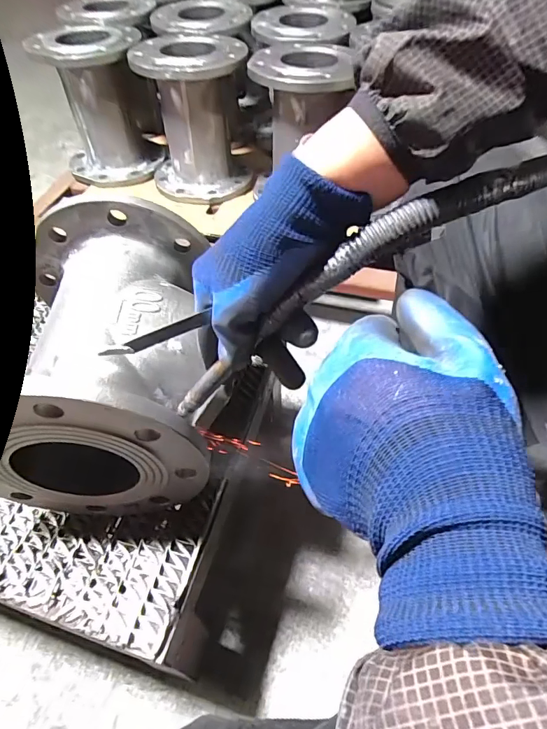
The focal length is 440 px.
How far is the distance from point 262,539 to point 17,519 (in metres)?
0.306

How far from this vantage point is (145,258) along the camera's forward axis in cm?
45.1

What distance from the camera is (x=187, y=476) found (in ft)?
1.248

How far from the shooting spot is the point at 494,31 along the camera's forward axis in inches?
7.68

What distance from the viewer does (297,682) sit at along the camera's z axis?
522 mm

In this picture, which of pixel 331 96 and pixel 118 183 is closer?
pixel 331 96

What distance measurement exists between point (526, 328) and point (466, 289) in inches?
2.59

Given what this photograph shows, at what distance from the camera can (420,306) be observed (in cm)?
21.3

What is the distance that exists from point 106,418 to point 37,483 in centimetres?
13.4

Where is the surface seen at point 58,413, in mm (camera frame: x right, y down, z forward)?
(-146, 34, 299)

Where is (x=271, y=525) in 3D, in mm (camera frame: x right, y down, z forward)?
(-2, 226, 615)

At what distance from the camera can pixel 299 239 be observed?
10.03 inches

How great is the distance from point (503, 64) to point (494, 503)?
196mm

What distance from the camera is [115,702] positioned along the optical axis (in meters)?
0.510

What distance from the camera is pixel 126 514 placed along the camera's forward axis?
1.469 ft

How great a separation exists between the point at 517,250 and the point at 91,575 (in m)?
0.488

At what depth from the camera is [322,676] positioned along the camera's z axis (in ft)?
1.730

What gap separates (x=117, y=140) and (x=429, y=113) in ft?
2.899

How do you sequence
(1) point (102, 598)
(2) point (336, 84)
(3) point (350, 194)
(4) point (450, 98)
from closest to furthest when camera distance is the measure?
(4) point (450, 98)
(3) point (350, 194)
(1) point (102, 598)
(2) point (336, 84)

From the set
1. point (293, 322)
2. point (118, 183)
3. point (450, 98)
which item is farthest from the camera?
point (118, 183)

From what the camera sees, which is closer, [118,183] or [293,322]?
[293,322]

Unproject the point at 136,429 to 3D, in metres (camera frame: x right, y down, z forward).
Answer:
(-0.099, 0.047, 0.318)

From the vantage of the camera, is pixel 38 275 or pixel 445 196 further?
pixel 38 275
